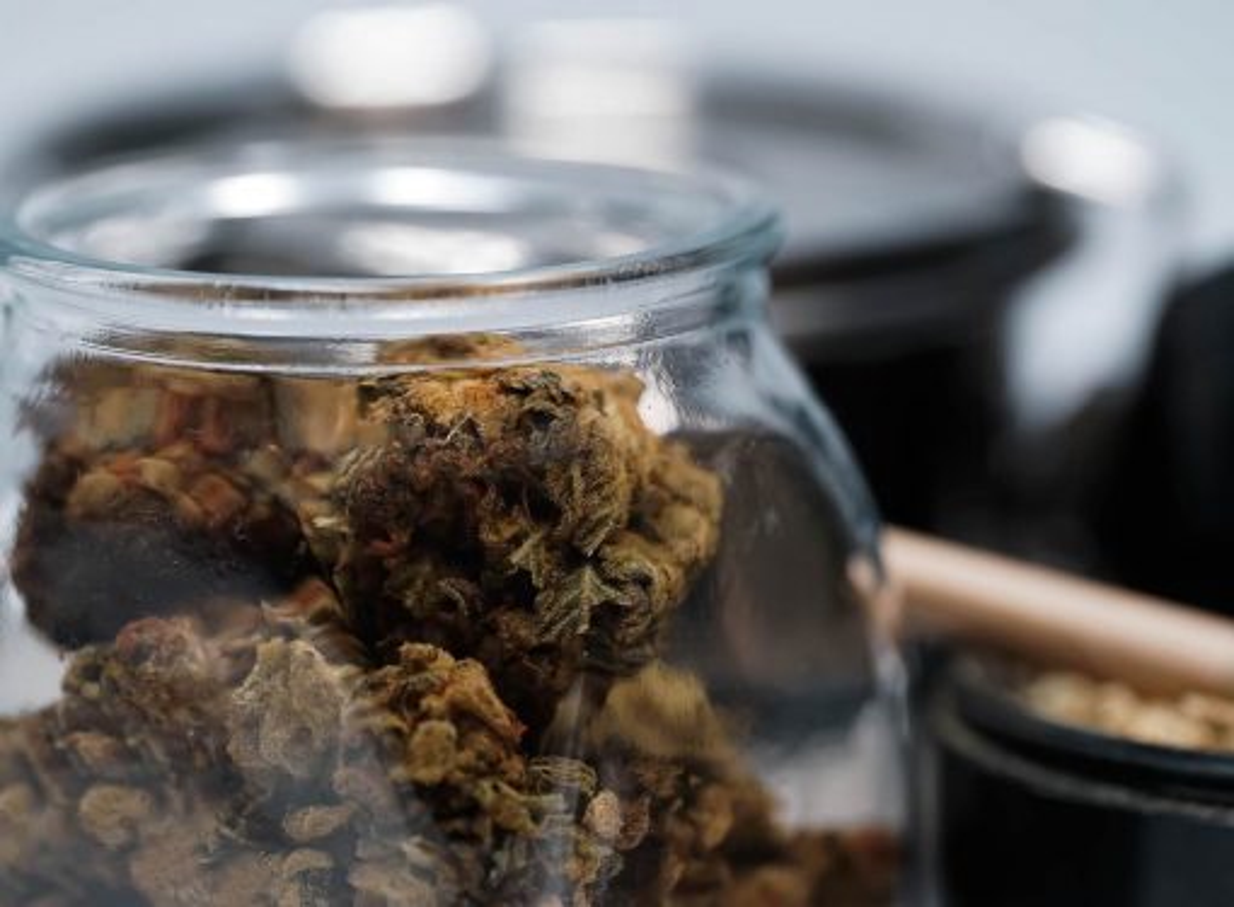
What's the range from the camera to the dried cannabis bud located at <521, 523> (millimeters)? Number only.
229
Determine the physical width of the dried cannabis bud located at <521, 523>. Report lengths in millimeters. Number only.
29
